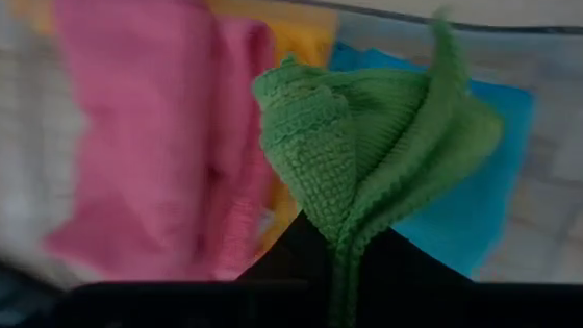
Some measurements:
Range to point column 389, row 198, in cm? 8.3
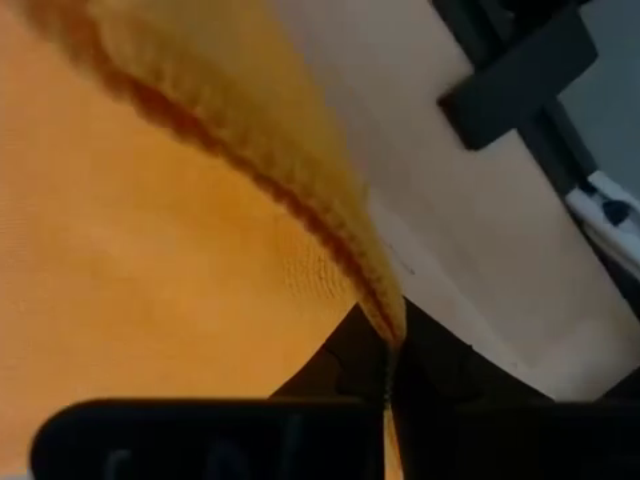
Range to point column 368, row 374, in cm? 6.6
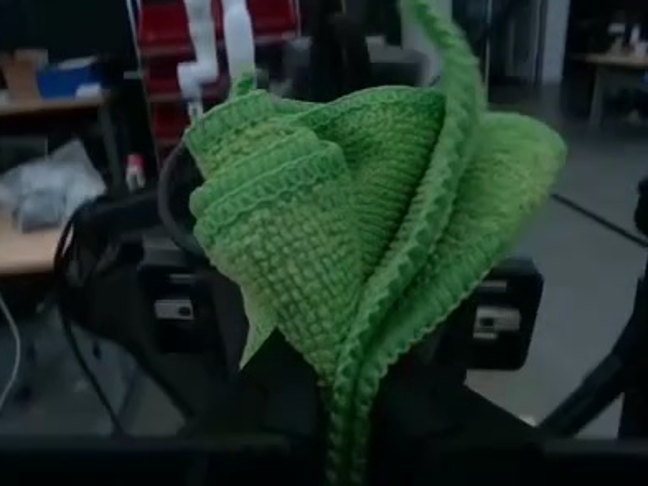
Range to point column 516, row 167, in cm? 9.6
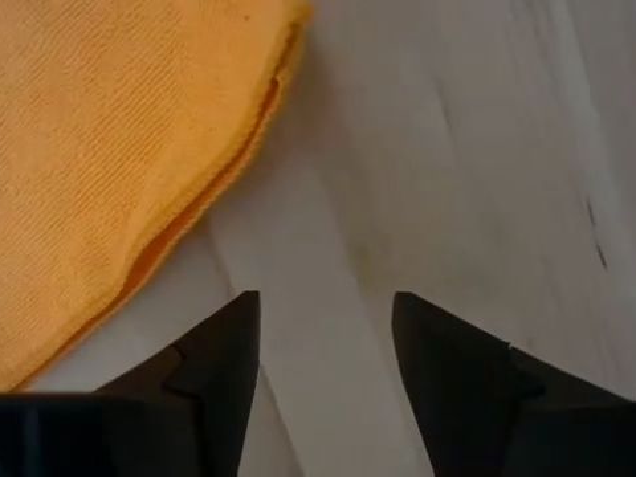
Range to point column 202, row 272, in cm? 16.3
